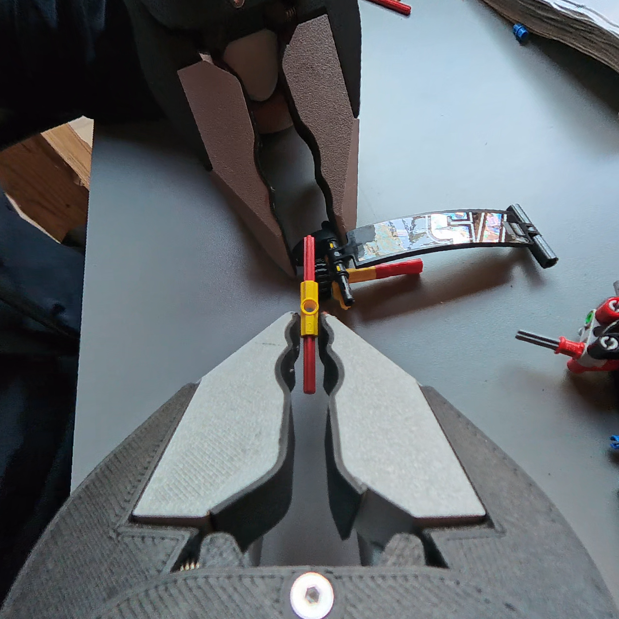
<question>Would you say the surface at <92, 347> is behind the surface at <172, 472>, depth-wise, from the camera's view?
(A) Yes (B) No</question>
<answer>(A)</answer>
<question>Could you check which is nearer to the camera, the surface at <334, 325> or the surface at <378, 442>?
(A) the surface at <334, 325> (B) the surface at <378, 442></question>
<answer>(B)</answer>
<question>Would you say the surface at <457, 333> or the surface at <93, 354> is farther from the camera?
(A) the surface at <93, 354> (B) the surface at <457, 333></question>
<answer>(A)</answer>
